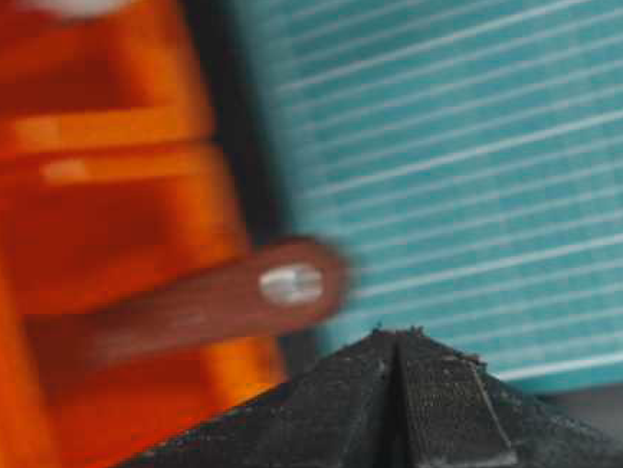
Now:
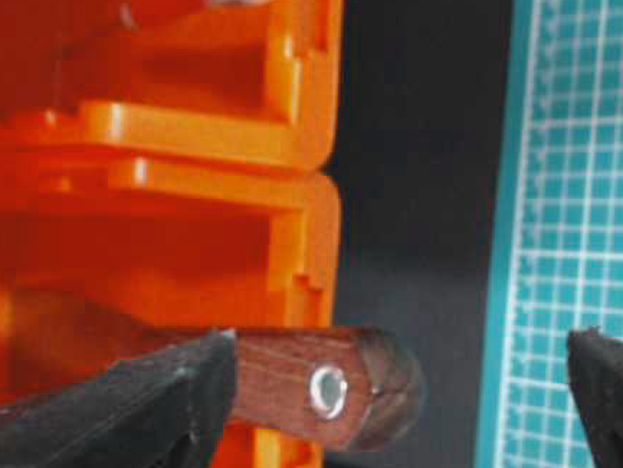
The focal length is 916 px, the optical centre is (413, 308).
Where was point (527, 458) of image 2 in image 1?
hidden
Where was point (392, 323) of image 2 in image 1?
hidden
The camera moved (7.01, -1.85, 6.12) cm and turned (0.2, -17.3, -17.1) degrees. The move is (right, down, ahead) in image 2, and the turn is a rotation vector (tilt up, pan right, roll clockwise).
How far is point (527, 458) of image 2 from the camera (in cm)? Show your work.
Same point in image 1: hidden, so can't triangulate
Depth ≈ 35.1 cm
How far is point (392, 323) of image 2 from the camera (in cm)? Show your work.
Same point in image 1: hidden, so can't triangulate
Depth ≈ 39.7 cm
